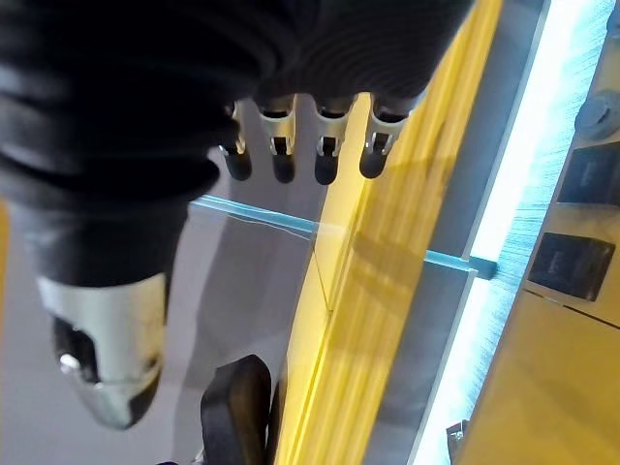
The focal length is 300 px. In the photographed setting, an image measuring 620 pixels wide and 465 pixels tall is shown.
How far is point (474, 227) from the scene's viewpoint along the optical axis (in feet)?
2.724

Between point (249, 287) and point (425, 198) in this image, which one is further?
point (249, 287)

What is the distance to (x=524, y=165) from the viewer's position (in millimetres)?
696

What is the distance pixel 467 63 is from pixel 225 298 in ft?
2.702

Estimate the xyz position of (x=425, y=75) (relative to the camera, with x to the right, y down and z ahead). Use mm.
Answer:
(34, -46, 81)

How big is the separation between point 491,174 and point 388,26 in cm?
89.9

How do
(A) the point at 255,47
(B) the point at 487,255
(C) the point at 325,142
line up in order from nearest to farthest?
(A) the point at 255,47 < (C) the point at 325,142 < (B) the point at 487,255

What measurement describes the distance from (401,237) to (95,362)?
0.521 ft

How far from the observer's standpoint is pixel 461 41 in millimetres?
162

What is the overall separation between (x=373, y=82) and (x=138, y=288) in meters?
0.078

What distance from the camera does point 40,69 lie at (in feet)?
0.143

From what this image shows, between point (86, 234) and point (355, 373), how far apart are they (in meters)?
0.182

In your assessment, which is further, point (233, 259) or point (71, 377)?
point (233, 259)

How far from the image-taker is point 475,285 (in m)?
0.785

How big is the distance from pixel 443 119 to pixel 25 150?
0.592 feet

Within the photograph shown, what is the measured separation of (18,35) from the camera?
4.2 cm

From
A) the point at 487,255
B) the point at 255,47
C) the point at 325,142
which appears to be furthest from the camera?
the point at 487,255

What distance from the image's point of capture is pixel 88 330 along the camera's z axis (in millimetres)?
61

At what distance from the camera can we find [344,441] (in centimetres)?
20.5

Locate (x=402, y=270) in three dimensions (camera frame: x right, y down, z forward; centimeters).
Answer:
(6.4, 1.4, 18.4)

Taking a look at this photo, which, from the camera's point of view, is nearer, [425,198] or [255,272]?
[425,198]

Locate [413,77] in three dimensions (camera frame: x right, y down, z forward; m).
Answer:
(0.031, -0.045, 0.081)

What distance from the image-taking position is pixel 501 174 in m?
0.767
